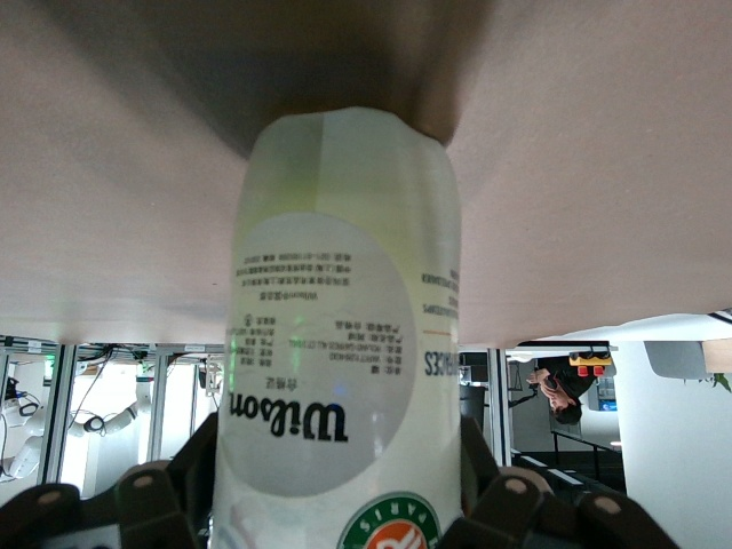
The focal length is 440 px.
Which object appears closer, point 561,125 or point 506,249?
point 561,125

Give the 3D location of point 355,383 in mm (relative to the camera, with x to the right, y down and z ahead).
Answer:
(-4, 26, 113)

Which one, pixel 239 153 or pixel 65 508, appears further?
pixel 239 153

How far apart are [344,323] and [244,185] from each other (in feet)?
0.173

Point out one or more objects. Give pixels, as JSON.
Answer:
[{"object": "clear Wilson ball can", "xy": [343, 286]}]

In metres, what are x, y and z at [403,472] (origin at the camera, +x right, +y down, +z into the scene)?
(0.009, 0.050, 0.114)

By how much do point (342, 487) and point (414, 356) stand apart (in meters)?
0.038

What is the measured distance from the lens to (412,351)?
0.118 meters

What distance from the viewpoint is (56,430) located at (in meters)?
1.142

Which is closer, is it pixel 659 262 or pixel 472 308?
pixel 659 262

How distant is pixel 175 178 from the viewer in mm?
162

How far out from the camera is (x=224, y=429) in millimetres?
124

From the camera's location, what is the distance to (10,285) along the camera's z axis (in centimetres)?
36.2

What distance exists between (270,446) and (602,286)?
0.344 meters

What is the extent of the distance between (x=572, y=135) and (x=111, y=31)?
0.399 ft

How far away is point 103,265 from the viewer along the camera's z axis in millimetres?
294

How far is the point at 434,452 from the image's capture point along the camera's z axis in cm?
12.0

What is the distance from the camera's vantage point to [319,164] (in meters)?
0.115
